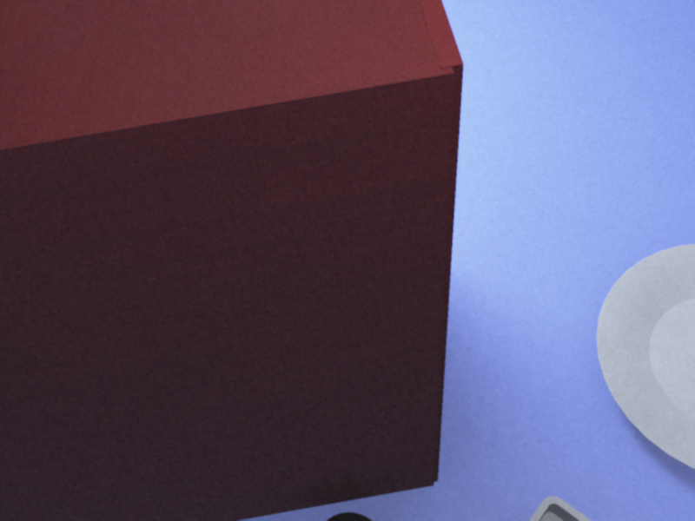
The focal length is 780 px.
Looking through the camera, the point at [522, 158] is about 38.2 in away.
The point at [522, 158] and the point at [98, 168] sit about 28.6 in from each other.
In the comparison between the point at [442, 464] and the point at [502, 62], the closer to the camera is the point at [442, 464].
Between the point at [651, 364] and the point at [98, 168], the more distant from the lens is the point at [651, 364].
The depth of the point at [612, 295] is 32.7 in.
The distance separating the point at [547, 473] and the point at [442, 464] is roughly 4.0 in.
